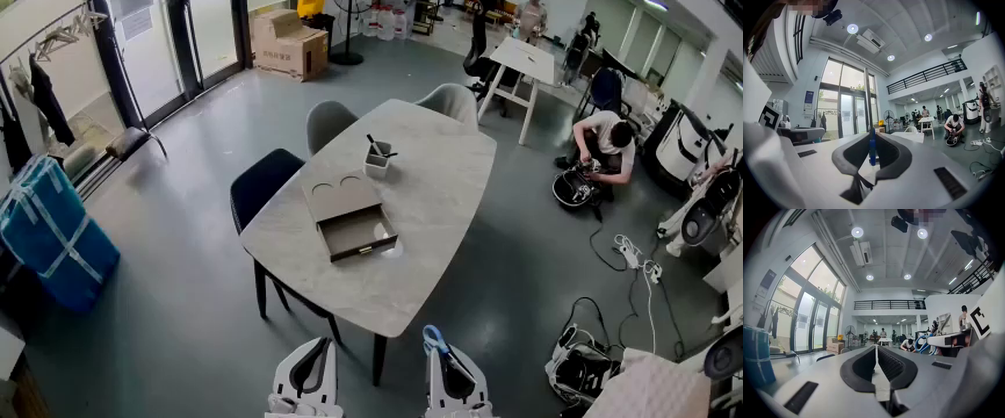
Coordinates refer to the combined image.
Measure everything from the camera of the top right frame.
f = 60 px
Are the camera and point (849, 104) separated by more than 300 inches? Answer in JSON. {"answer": false}
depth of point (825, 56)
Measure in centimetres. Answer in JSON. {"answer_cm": 212}
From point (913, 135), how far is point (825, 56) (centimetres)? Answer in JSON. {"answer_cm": 438}
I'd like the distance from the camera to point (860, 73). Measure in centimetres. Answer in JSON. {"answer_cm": 383}
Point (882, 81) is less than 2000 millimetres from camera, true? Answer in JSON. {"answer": false}
